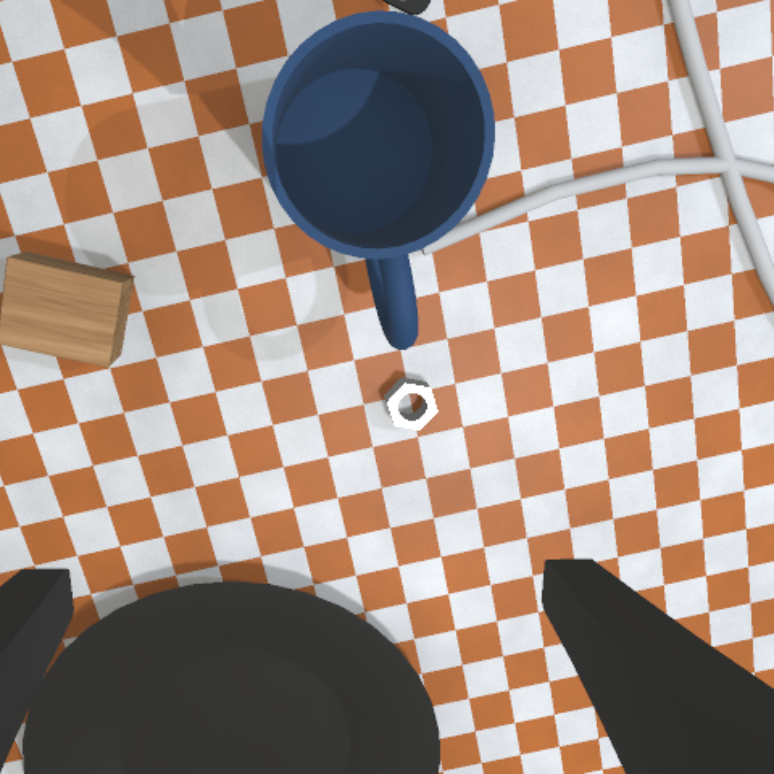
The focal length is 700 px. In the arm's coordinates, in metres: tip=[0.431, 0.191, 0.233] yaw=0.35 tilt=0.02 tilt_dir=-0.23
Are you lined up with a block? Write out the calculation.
Block: pixel (63, 308)
Spot straight below the gripper: (294, 329)
Gap right in the picture ~ -0.088 m
Gap up in the picture ~ 0.014 m
Picture right, in the arm's axes = (cos(yaw), sin(yaw)) = (cos(0.35), sin(0.35)) = (0.939, 0.343)
Picture up, in the arm's axes = (-sin(yaw), cos(yaw)) = (-0.343, 0.939)
Move = gap right * picture right + gap up * picture up = -0.088 * (0.939, 0.343) + 0.014 * (-0.343, 0.939) = (-0.087, -0.017) m
Target = tip + move = (0.431, 0.191) + (-0.087, -0.017) = (0.344, 0.174) m
Length of the move = sqrt((-0.087)**2 + (-0.017)**2) = 0.089 m
Lined up (within 0.02 m)? 0.089 >= 0.02, so no
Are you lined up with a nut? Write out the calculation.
Nut: pixel (416, 416)
Spot straight below the gripper: (294, 329)
Gap right in the picture ~ 0.052 m
Gap up in the picture ~ -0.038 m
Picture right, in the arm's axes = (cos(yaw), sin(yaw)) = (cos(0.35), sin(0.35)) = (0.939, 0.343)
Picture up, in the arm's axes = (-sin(yaw), cos(yaw)) = (-0.343, 0.939)
Move = gap right * picture right + gap up * picture up = 0.052 * (0.939, 0.343) + (-0.038) * (-0.343, 0.939) = (0.062, -0.018) m
Target = tip + move = (0.431, 0.191) + (0.062, -0.018) = (0.493, 0.173) m
Length of the move = sqrt(0.062**2 + (-0.018)**2) = 0.065 m
Lined up (within 0.02 m)? 0.065 >= 0.02, so no
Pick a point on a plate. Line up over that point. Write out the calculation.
Plate: pixel (231, 690)
Spot straight below the gripper: (294, 329)
Gap right in the picture ~ -0.035 m
Gap up in the picture ~ -0.177 m
Picture right, in the arm's axes = (cos(yaw), sin(yaw)) = (cos(0.35), sin(0.35)) = (0.939, 0.343)
Picture up, in the arm's axes = (-sin(yaw), cos(yaw)) = (-0.343, 0.939)
Move = gap right * picture right + gap up * picture up = -0.035 * (0.939, 0.343) + (-0.177) * (-0.343, 0.939) = (0.028, -0.178) m
Target = tip + move = (0.431, 0.191) + (0.028, -0.178) = (0.459, 0.013) m
Length of the move = sqrt(0.028**2 + (-0.178)**2) = 0.180 m
Already lined up (within 0.02 m)? 0.180 >= 0.02, so no
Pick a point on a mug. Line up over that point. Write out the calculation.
Mug: pixel (379, 147)
Spot straight below the gripper: (294, 329)
Gap right in the picture ~ 0.035 m
Gap up in the picture ~ 0.071 m
Picture right, in the arm's axes = (cos(yaw), sin(yaw)) = (cos(0.35), sin(0.35)) = (0.939, 0.343)
Picture up, in the arm's axes = (-sin(yaw), cos(yaw)) = (-0.343, 0.939)
Move = gap right * picture right + gap up * picture up = 0.035 * (0.939, 0.343) + 0.071 * (-0.343, 0.939) = (0.009, 0.079) m
Target = tip + move = (0.431, 0.191) + (0.009, 0.079) = (0.440, 0.270) m
Length of the move = sqrt(0.009**2 + 0.079**2) = 0.080 m
Already lined up (within 0.02 m)? 0.080 >= 0.02, so no
